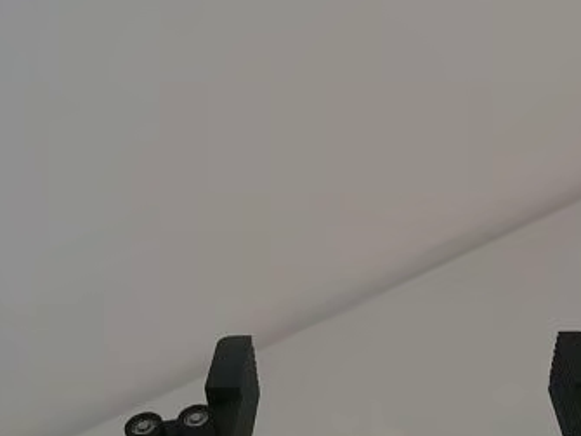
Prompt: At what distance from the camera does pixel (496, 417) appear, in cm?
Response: Approximately 32.4 centimetres.

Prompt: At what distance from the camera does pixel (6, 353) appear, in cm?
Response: Approximately 37.2 centimetres.

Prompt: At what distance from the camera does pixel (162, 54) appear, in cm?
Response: Approximately 35.7 centimetres.

